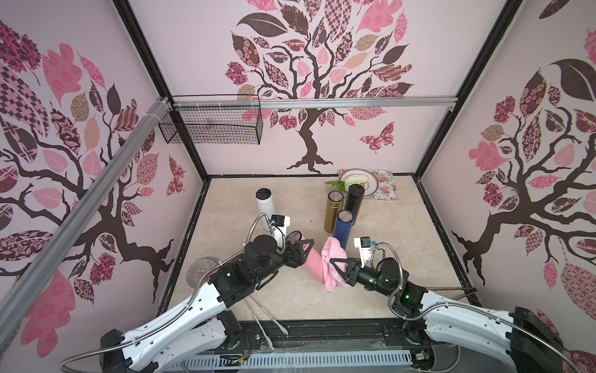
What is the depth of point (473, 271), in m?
0.902
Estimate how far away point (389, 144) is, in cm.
115.7
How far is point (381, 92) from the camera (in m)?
0.944
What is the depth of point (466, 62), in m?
0.853
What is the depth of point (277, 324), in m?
0.760
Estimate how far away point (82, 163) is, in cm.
57.2
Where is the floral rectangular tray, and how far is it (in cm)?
(387, 190), 117.5 cm
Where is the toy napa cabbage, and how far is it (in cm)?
(350, 179), 115.5 cm
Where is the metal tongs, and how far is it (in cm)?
(279, 325), 75.2 cm
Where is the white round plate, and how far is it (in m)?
(362, 177), 1.168 m
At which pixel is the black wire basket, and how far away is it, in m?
(178, 125), 0.980 m
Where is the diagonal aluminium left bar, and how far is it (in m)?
(80, 218), 0.533 m
